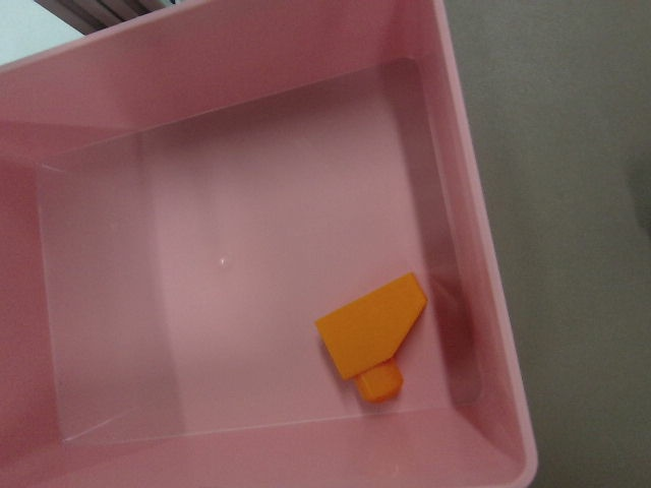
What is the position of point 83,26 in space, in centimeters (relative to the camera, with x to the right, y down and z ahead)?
(-15.9, -14.1, 30.7)

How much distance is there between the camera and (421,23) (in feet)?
0.805

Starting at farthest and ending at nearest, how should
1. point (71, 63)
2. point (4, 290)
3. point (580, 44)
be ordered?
1. point (4, 290)
2. point (580, 44)
3. point (71, 63)

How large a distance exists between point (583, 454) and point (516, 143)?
0.598 feet

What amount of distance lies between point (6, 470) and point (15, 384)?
0.053 m

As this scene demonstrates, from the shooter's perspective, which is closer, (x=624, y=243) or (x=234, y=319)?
(x=624, y=243)

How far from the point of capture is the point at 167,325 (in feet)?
1.077

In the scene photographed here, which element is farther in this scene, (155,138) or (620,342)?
(155,138)

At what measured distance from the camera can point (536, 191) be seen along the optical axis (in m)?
0.279

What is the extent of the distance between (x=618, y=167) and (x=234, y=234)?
0.240 metres

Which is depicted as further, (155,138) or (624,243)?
(155,138)

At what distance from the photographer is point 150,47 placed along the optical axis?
0.256 metres

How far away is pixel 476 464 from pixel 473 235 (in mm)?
99

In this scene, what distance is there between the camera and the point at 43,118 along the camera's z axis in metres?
0.310

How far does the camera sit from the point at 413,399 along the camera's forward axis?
0.934 feet

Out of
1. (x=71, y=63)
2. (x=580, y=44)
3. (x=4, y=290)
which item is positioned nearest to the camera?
(x=71, y=63)

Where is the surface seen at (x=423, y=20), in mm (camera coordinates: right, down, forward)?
(49, -113, 240)

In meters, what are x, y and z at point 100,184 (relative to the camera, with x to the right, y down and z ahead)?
(-0.169, -0.043, 0.351)

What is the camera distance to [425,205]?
0.961ft

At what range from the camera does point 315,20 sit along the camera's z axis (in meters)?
0.257

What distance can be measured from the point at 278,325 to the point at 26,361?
0.183 metres

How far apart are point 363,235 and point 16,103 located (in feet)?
0.753

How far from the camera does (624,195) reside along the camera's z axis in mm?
268
